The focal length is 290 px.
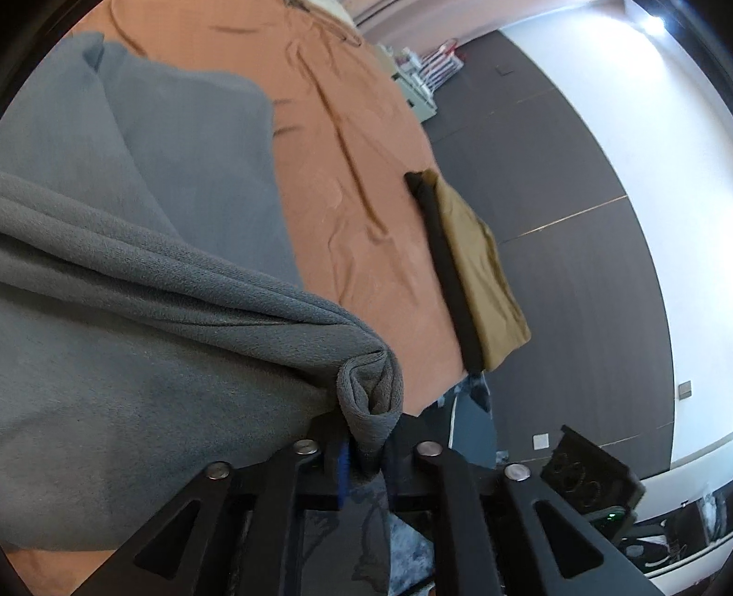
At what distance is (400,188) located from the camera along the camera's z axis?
0.420m

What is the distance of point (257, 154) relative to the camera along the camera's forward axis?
184 mm

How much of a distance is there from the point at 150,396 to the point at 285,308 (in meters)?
0.064

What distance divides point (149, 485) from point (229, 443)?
40mm

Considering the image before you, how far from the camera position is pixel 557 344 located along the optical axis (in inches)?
45.68

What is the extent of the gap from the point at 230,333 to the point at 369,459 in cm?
6.6

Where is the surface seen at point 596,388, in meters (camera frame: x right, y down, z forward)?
(1.137, 0.424, 1.024)

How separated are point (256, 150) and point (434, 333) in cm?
28.6

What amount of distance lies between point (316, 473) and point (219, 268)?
7.2 centimetres

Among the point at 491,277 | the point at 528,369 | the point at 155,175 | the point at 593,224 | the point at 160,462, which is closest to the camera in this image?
the point at 160,462

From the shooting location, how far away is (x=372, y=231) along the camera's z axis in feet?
1.019

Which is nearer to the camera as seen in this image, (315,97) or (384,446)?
(384,446)

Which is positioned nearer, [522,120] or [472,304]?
[472,304]

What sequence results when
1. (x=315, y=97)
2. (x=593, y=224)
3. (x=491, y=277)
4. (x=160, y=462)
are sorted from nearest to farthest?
1. (x=160, y=462)
2. (x=315, y=97)
3. (x=491, y=277)
4. (x=593, y=224)

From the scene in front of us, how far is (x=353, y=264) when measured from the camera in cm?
27.3

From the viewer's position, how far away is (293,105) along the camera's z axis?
0.948ft

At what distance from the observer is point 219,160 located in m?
0.155

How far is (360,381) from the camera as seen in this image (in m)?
0.104

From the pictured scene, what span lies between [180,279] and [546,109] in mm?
1732

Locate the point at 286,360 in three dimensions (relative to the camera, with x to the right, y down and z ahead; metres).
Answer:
(-0.031, 0.024, 0.105)

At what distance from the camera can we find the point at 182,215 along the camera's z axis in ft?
0.416

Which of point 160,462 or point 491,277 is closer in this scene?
point 160,462

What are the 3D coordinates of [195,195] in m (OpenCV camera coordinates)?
(-0.097, -0.060, 0.136)
